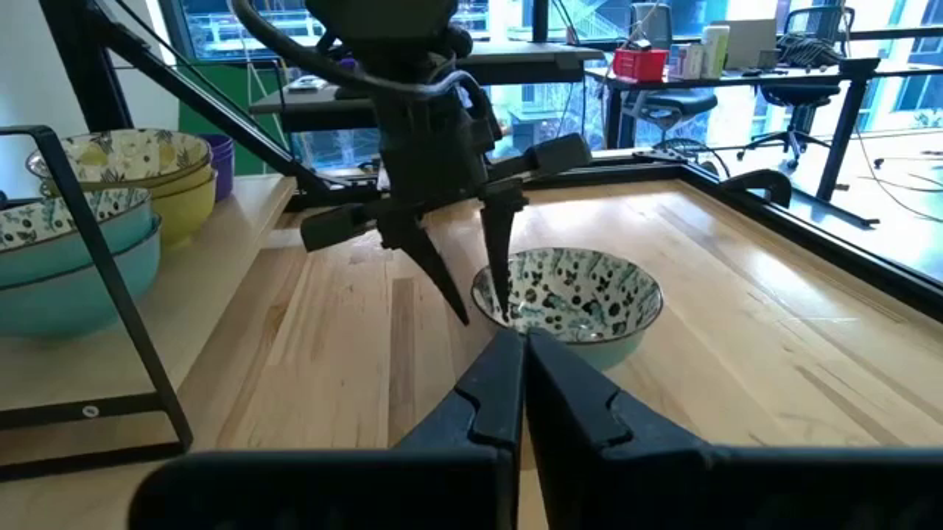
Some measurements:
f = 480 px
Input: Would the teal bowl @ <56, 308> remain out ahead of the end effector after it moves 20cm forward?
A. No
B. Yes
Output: A
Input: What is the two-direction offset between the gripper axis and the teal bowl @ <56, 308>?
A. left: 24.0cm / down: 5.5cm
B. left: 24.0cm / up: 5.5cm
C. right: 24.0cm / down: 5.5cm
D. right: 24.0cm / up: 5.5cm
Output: A
